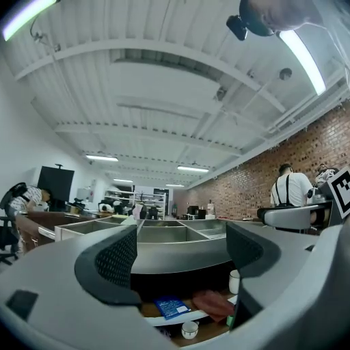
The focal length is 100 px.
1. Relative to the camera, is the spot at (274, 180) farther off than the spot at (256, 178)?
nope
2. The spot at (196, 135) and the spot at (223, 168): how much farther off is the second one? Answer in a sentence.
I'd say 135 centimeters.
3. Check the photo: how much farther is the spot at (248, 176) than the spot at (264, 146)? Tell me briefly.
Just about 52 centimeters.
